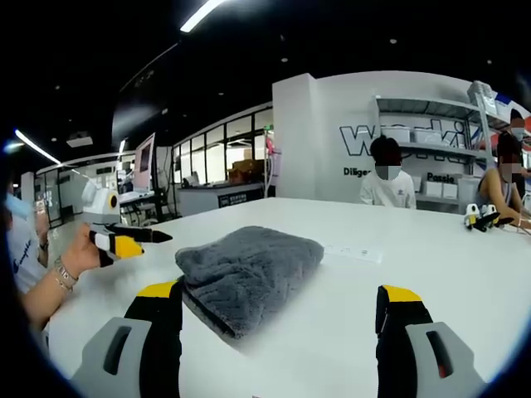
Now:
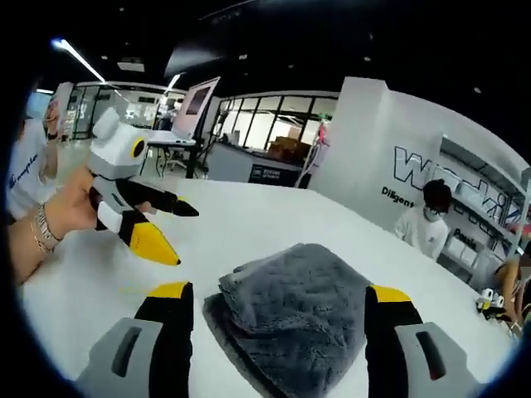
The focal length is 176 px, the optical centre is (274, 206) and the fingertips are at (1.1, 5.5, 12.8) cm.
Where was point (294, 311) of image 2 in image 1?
[225, 264]
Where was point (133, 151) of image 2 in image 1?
[110, 203]
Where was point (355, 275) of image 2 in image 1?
[282, 235]
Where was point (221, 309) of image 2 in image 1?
[184, 281]
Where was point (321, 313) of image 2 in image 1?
[244, 261]
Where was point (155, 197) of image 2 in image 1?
[136, 234]
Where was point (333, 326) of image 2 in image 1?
[254, 267]
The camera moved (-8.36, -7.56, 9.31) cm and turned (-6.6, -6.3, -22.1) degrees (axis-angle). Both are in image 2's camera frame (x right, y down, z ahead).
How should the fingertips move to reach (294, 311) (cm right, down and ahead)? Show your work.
Same point in image 1: (225, 264)
Lens distortion: too large to triangulate
Depth ≈ 15.1 cm
Right of the camera ≈ 2.0 cm
Down from the camera ≈ 10.3 cm
From the fingertips = (right, down, depth) - fingertips = (2.0, 10.3, 15.1) - (1.1, 5.5, 12.8) = (0.9, 4.8, 2.3) cm
If I closed now, would that point be between the fingertips? no
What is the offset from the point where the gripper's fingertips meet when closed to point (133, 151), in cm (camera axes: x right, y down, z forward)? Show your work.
Same point in image 1: (110, 203)
Lens distortion: too large to triangulate
Depth ≈ 14.6 cm
Right of the camera ≈ -16.3 cm
Down from the camera ≈ -6.4 cm
From the fingertips = (right, down, depth) - fingertips = (-16.3, -6.4, 14.6) - (1.1, 5.5, 12.8) = (-17.4, -11.9, 1.8) cm
If I closed now, would that point be between the fingertips? no
